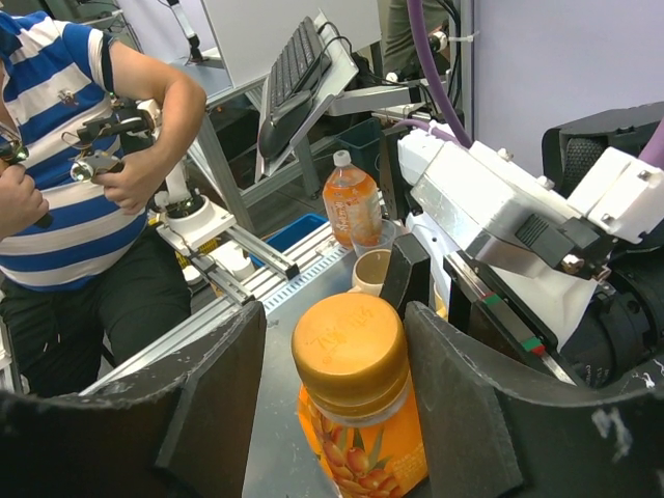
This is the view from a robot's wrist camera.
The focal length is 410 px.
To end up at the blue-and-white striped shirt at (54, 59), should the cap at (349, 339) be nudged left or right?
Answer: left
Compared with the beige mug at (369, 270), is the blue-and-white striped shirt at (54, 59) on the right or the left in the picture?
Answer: left
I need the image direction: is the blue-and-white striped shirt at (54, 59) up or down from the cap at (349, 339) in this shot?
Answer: up
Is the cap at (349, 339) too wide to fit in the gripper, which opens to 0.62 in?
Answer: yes
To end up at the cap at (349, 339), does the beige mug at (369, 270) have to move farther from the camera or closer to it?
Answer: closer
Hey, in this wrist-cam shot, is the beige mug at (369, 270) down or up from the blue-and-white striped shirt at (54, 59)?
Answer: down
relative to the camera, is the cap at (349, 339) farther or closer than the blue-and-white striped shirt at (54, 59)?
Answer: closer
